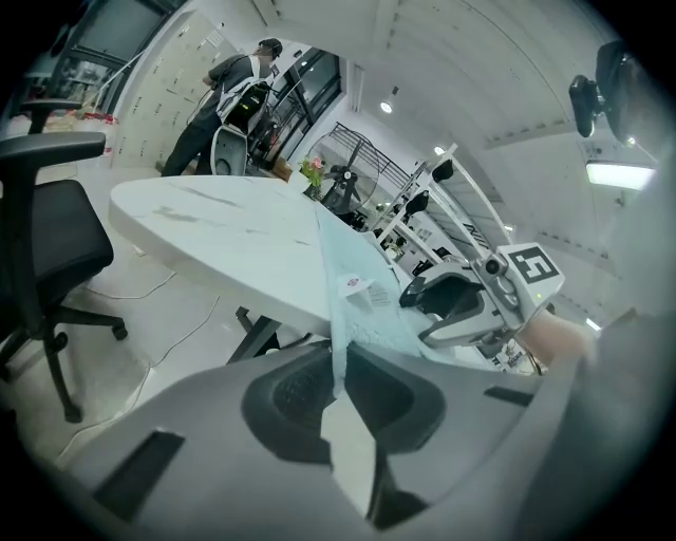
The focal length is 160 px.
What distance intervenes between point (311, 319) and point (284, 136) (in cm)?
625.9

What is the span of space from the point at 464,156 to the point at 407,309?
7413mm

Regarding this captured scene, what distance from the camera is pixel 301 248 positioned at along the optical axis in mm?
155

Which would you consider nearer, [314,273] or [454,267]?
[314,273]

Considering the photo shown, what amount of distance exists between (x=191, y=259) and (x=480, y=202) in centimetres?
220.8

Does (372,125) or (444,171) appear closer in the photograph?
(444,171)

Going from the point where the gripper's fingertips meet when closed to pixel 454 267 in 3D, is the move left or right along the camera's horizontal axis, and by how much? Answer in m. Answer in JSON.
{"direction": "right", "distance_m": 0.149}

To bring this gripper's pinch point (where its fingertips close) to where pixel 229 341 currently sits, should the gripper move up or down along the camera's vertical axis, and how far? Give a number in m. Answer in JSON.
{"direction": "down", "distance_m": 0.350}

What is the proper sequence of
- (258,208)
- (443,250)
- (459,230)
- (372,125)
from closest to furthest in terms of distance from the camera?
(258,208) < (459,230) < (443,250) < (372,125)

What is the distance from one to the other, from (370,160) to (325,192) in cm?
53.4

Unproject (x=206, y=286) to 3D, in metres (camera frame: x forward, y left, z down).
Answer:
(0.067, 0.066, 0.010)

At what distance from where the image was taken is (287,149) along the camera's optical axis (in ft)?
16.41

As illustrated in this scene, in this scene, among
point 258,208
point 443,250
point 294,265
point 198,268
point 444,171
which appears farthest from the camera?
point 443,250

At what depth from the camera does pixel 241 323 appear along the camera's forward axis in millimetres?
799

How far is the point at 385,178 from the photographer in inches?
253.40

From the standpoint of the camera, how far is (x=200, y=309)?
0.69 m

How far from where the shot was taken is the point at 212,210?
10.2 centimetres

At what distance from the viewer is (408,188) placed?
179.4 centimetres

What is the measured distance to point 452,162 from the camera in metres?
1.16

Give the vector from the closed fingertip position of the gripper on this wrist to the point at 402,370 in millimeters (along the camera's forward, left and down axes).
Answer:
(-35, -28, 4)

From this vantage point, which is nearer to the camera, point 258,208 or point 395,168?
point 258,208

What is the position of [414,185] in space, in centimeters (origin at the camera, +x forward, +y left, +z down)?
(153.1, -84.3, -88.6)

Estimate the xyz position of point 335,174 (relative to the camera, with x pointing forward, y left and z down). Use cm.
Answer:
(130.7, 1.6, -81.8)

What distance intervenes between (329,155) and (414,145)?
23.914 feet

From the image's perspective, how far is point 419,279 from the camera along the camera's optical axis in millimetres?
185

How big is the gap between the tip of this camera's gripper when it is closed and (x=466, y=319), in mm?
118

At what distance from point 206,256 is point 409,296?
186 mm
